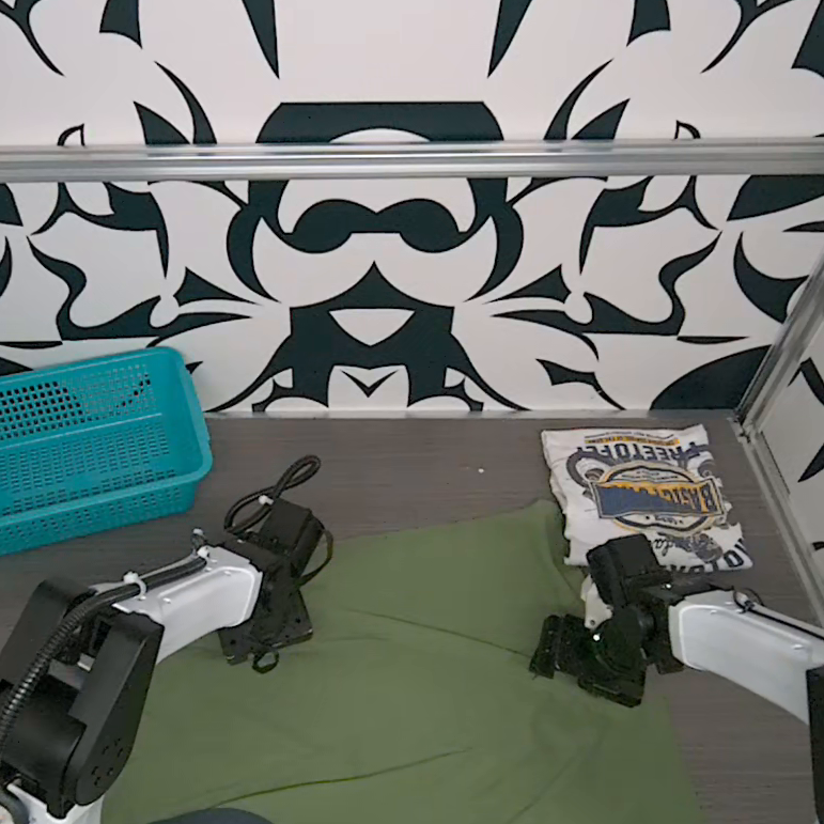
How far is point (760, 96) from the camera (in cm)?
92.0
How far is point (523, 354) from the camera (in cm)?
120.3
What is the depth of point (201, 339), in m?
1.17
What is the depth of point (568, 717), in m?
0.92
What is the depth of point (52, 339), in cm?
117.8
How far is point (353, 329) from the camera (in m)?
1.18
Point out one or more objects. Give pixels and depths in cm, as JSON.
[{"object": "teal plastic basket", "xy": [15, 461], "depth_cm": 118.3}, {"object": "horizontal aluminium frame bar", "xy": [545, 160], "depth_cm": 95.7}]
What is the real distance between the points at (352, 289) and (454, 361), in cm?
20.8
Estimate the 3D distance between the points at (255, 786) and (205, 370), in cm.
61.9
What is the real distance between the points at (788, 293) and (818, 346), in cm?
9.3
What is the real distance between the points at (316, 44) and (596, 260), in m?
0.46
